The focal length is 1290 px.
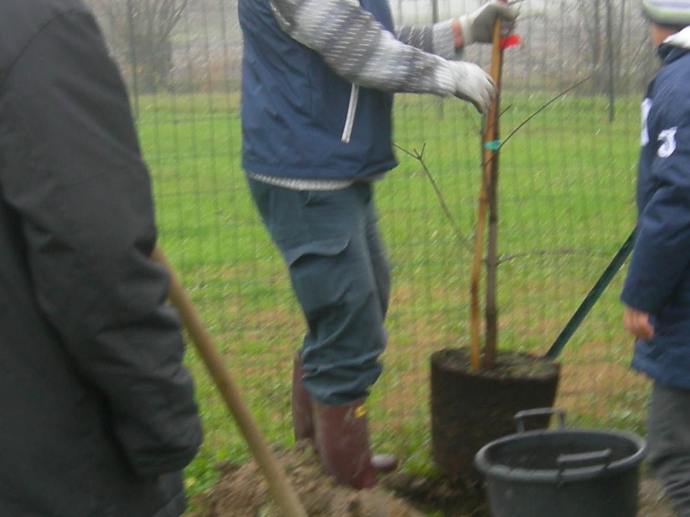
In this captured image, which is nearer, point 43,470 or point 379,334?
point 43,470

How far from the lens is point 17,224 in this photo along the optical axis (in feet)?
7.35

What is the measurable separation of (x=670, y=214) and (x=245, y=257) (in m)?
4.59

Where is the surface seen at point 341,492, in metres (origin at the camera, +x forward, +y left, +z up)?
(4.05, 0.01, -0.74)

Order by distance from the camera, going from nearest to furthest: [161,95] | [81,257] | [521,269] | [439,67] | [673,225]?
1. [81,257]
2. [673,225]
3. [439,67]
4. [161,95]
5. [521,269]

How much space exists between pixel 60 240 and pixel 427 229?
5240 millimetres

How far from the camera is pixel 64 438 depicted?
2283 millimetres

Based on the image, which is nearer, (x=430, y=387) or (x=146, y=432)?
(x=146, y=432)

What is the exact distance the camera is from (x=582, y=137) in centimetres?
568

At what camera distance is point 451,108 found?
5559 mm

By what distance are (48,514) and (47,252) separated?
464 mm

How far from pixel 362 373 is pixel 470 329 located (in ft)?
1.53

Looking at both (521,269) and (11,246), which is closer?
(11,246)

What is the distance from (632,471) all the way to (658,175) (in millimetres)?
944

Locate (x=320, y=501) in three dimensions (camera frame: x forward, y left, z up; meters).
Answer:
(4.01, 0.07, -0.75)

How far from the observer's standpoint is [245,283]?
7418mm

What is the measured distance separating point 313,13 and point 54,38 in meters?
1.92

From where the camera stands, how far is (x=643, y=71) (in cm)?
553

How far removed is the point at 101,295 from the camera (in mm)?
2175

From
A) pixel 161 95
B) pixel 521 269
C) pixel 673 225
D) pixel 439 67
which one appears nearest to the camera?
pixel 673 225

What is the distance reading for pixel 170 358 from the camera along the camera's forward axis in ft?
7.53

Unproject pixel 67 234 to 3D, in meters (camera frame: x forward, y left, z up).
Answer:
(2.14, 0.45, 0.04)

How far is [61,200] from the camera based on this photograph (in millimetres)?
2142
